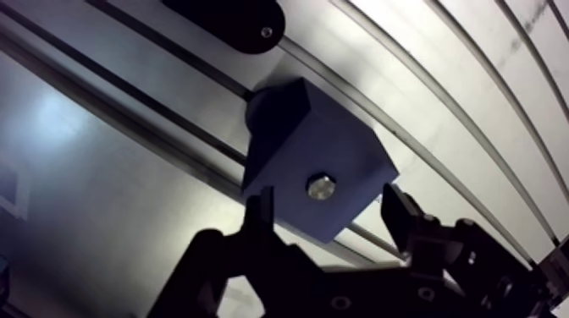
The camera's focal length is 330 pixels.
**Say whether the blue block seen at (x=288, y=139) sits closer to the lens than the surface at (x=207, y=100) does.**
yes

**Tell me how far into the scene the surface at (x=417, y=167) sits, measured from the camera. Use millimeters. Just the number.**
274

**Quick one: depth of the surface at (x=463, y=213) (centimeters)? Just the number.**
30.0

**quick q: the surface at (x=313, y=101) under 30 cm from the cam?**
yes

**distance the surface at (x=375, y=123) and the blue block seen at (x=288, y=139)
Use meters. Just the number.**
0.103

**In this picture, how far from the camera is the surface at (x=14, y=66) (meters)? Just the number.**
0.217

